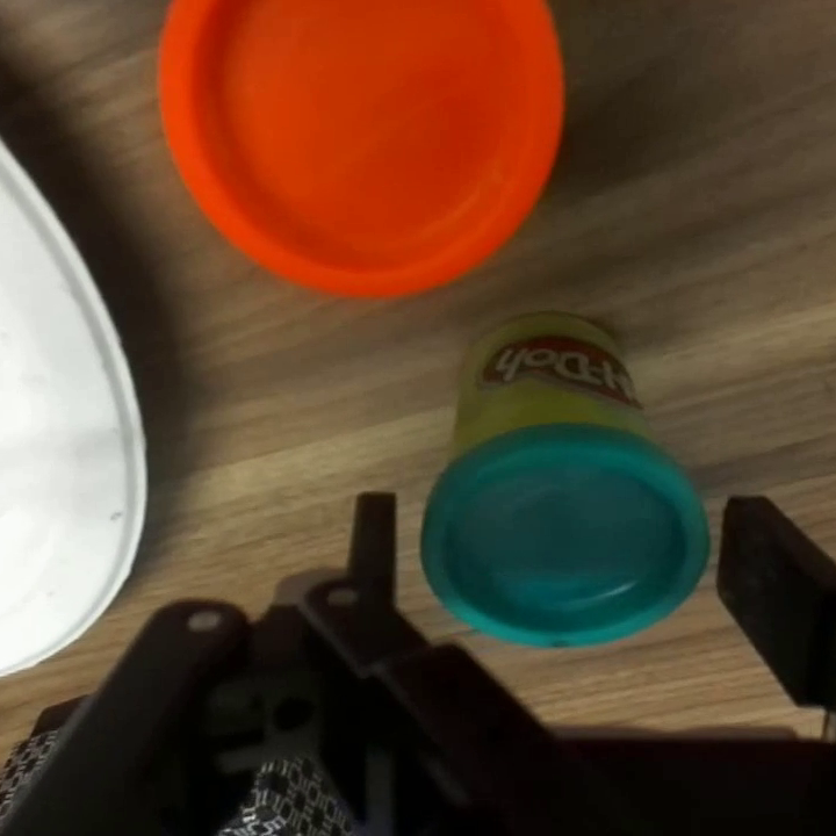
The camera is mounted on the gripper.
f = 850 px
Question: Width across the teal-lidded tub at pixel (564,546), please. Roughly is fine.
Answer: 0.04 m.

Question: How long is the teal-lidded tub at pixel (564,546), measured along its longest visible side? Roughly is fine.
Answer: 0.07 m.

Question: Could you check which is nearer to the camera, the orange-lidded tub at pixel (361,141) or the teal-lidded tub at pixel (564,546)?
Answer: The orange-lidded tub.

